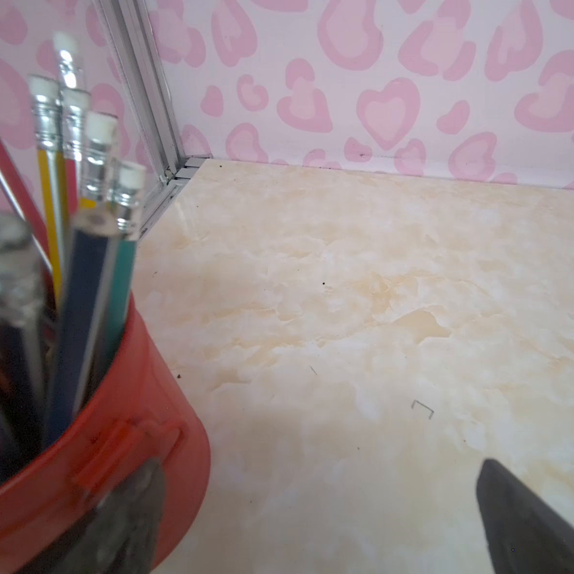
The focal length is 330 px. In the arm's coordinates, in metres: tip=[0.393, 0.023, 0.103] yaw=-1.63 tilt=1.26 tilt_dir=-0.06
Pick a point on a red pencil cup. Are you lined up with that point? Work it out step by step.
Red pencil cup: at (137, 421)
Where the gripper would land if it went straight down: (313, 547)
Gap right in the image: about -0.059 m
Gap up in the image: about 0.018 m
Image right, in the arm's axes = (cos(yaw), sin(yaw)) = (cos(-1.63), sin(-1.63)) = (-0.059, -0.998)
Image up, in the arm's axes = (-sin(yaw), cos(yaw)) = (0.998, -0.059)
Move = gap right * image right + gap up * image up = -0.059 * (-0.059, -0.998) + 0.018 * (0.998, -0.059) = (0.021, 0.058) m
New position = tip + move = (0.393, 0.023) + (0.021, 0.058) = (0.414, 0.081) m
Length of the move = sqrt(0.021^2 + 0.058^2) = 0.062 m
Lined up (within 0.02 m)? 0.062 >= 0.02, so no
